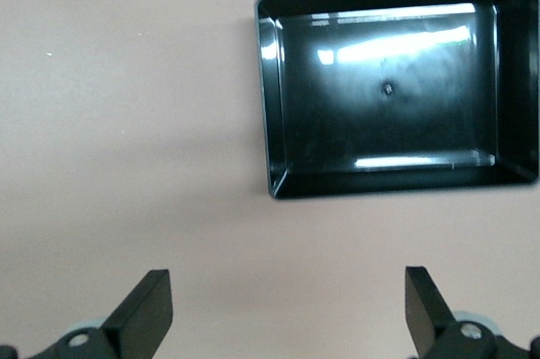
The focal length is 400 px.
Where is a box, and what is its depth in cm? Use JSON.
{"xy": [400, 87], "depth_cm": 55.5}
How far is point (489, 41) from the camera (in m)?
0.540
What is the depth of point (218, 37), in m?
0.557
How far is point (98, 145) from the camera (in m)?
0.582
